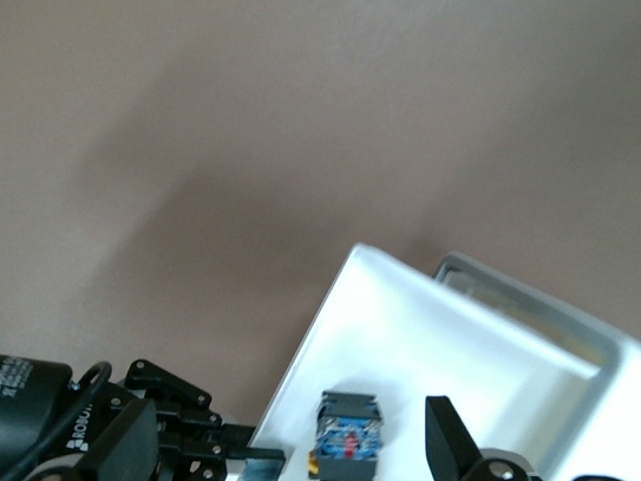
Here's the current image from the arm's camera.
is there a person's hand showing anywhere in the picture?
no, there isn't

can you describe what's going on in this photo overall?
black robot gripper parts poke in along the bottom edge, over a plain brownish-beige surface. a white tray or bin sits at the lower right with a small dark object with a blue and red patterned middle in it, and there's a grey-rimmed container beside it.

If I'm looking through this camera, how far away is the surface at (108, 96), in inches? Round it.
18 in

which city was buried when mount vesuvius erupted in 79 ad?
pompeii was buried, along with nearby towns like herculaneum.

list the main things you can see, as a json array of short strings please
["black gripper parts", "black cable", "white tray", "grey-rimmed container", "small dark object with a blue and red patterned middle", "beige surface"]

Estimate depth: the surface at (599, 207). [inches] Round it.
19 in

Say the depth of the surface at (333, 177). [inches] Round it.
19 in

